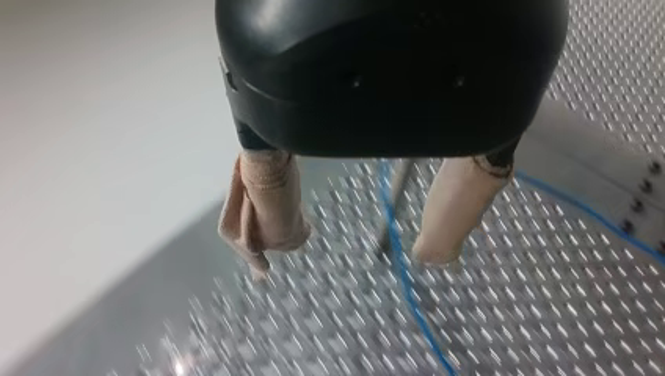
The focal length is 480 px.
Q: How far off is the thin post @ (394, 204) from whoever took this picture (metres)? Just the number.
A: 0.314
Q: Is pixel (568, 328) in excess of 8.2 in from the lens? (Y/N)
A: Y
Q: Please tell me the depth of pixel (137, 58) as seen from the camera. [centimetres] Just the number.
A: 44.2
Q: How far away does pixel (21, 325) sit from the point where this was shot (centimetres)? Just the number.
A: 28.6
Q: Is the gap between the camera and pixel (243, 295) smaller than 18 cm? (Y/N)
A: N
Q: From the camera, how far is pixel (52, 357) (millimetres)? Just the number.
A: 277
